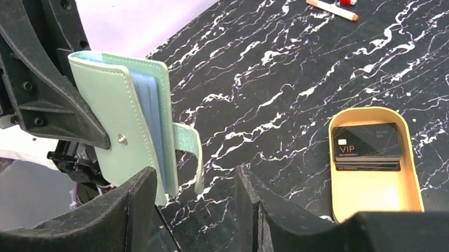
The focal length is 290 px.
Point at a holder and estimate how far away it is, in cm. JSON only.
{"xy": [120, 129], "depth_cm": 18.5}
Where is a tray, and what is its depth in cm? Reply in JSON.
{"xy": [377, 191], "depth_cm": 40.0}
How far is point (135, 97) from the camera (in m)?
0.158
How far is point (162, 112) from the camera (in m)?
0.179
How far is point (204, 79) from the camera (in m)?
0.626
